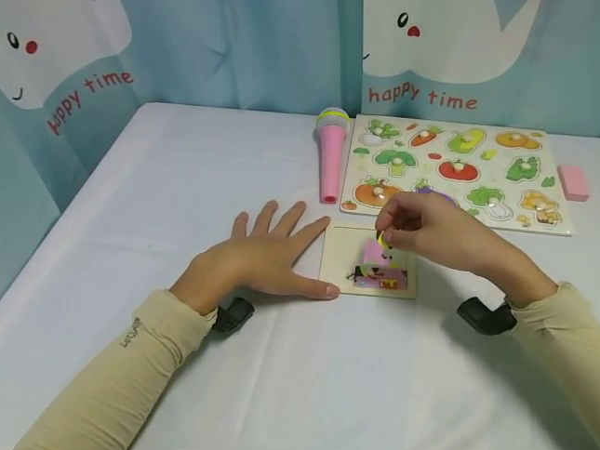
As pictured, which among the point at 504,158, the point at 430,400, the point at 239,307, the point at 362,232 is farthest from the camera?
the point at 504,158

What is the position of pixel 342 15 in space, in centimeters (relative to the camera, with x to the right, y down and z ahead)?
(5.6, -30.7, 56.4)

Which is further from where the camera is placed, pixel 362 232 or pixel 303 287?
pixel 362 232

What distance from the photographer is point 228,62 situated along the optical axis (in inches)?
25.97

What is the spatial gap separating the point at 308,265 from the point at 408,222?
5.05 inches

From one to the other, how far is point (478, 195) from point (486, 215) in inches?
1.51

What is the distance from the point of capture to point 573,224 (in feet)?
1.791

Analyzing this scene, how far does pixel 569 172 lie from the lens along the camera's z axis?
0.598 meters

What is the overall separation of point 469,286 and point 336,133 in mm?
300

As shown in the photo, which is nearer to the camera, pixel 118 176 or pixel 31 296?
pixel 31 296

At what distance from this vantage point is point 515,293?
0.369m

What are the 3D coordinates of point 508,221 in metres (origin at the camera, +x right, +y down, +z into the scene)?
(0.268, -0.005, 0.548)

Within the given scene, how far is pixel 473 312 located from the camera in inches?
16.57

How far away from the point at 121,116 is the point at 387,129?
1.481 feet

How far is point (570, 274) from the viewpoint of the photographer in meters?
0.491

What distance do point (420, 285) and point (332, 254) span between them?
0.111 meters

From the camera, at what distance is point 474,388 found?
0.424m

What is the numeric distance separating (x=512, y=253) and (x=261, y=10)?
1.518ft

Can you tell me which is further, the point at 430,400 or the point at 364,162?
the point at 364,162

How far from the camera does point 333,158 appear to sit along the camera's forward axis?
61.8 centimetres

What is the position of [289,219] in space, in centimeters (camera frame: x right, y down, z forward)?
(-1.2, -0.8, 55.0)

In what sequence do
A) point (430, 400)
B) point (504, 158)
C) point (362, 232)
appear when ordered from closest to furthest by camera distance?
point (430, 400) < point (362, 232) < point (504, 158)

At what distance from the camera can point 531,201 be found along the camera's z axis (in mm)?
566
